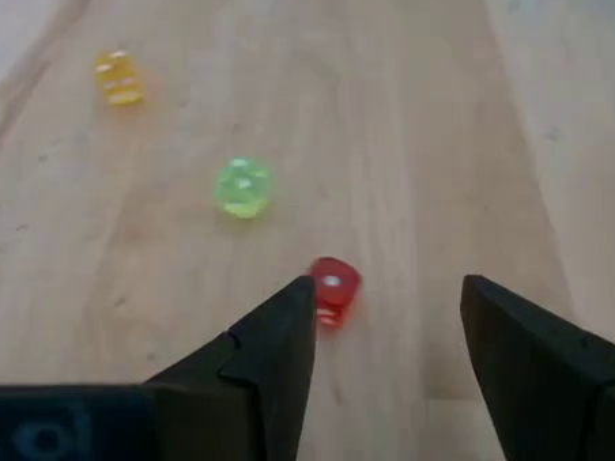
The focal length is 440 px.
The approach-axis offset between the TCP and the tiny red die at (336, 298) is 0.006 metres.
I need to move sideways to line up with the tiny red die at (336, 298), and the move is 0.013 metres to the left.
